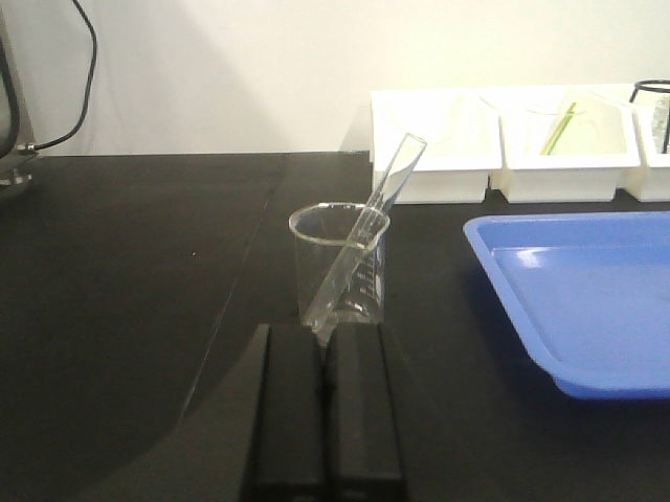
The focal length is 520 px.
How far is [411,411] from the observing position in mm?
84

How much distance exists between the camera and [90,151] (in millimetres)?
948

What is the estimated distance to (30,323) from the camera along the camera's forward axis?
455 millimetres

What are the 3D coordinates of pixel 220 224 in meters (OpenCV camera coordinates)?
(-0.127, -0.006, 0.639)

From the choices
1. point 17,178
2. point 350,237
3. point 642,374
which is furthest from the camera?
point 17,178

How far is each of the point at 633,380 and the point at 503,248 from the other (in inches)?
9.26

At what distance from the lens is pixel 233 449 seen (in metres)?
0.07

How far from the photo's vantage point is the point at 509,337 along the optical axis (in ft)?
1.33

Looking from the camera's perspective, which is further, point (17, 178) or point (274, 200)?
point (17, 178)

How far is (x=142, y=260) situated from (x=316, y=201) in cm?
24.4

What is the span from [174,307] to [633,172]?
569 millimetres

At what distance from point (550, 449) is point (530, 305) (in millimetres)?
154

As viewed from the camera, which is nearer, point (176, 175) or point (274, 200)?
point (274, 200)

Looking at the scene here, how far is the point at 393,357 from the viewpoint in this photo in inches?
3.93

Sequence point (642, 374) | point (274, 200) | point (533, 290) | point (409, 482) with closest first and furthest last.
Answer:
point (409, 482)
point (642, 374)
point (533, 290)
point (274, 200)

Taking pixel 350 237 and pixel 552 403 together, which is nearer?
pixel 552 403

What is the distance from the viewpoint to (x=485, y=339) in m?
0.41

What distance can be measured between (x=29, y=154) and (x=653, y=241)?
86.1cm

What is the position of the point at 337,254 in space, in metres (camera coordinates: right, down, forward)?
(0.011, 0.019, 0.380)

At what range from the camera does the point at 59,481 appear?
0.30 meters

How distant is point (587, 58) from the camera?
0.83 meters

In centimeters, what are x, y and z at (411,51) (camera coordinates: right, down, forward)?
(14.6, -29.0, 84.1)

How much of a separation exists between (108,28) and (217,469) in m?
0.94
